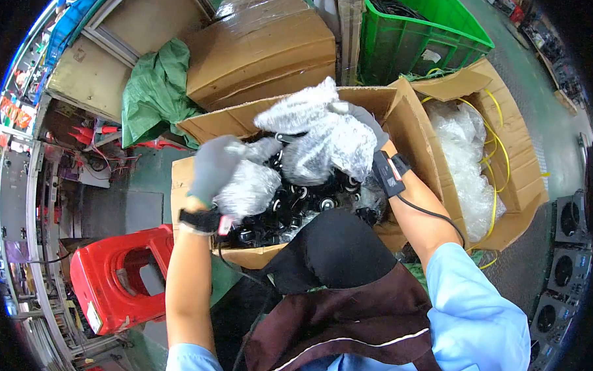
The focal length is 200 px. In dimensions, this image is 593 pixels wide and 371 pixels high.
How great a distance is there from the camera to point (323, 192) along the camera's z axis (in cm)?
55.5

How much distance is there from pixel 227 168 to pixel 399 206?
290 mm

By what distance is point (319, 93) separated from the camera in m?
0.298

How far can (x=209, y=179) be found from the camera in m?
0.295

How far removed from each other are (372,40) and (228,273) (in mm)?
987

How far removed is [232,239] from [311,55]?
0.537m

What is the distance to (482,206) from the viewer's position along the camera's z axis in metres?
0.386

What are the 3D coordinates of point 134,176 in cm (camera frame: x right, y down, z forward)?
(-94.5, -6.5, 89.5)

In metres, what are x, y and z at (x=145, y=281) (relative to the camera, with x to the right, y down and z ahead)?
(-0.779, 0.489, 0.732)

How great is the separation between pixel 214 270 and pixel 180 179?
1.397ft

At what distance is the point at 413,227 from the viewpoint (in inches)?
10.94

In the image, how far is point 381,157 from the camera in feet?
0.909

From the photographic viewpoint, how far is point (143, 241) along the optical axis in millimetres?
577

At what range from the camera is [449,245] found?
224mm

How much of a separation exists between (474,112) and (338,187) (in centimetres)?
53.1

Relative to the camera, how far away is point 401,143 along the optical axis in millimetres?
394

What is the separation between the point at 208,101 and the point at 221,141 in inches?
9.91

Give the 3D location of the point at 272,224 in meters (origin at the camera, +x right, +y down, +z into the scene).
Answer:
(-0.062, 0.102, 0.517)
